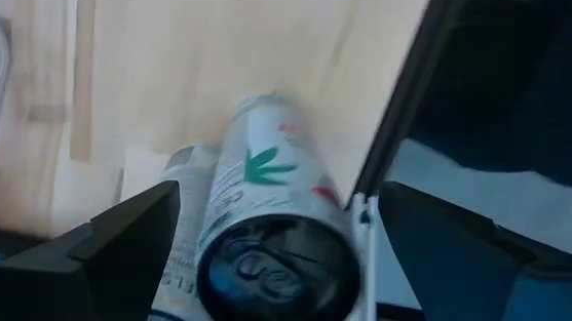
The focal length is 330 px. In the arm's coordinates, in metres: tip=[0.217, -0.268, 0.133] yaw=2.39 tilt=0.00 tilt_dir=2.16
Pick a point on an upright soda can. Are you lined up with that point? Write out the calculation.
Upright soda can: at (272, 249)
Spot straight below the gripper: (284, 196)
Offset right in the image ≈ -0.003 m
Offset up in the image ≈ -0.013 m
Image right, in the arm's axes = (cos(yaw), sin(yaw)) = (cos(2.39), sin(2.39)) = (-0.731, 0.683)
Image up, in the arm's axes = (-sin(yaw), cos(yaw)) = (-0.683, -0.731)
Move = offset right · image right + offset up · image up = -0.003 · (-0.731, 0.683) + (-0.013) · (-0.683, -0.731) = (0.011, 0.007) m
New position = tip + move = (0.217, -0.268) + (0.011, 0.007) = (0.228, -0.261) m
Length of the move = √(0.011² + 0.007²) = 0.013 m
Lined up (within 0.02 m)? 0.013 < 0.02, so yes
